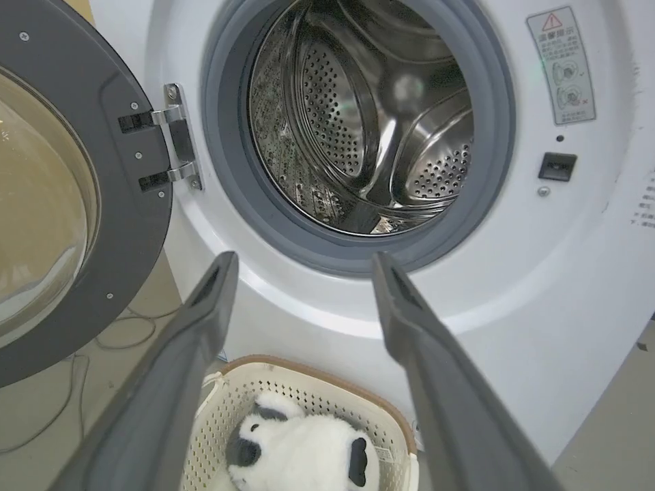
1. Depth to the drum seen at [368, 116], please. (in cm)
Roughly 70.6cm.
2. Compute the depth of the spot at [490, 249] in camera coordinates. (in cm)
Roughly 34.3cm.
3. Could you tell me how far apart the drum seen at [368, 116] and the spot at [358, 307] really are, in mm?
Roughly 435mm.
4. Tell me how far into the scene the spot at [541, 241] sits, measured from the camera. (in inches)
Roughly 12.5in.
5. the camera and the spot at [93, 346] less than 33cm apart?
No.
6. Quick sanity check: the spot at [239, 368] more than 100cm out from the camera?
No.
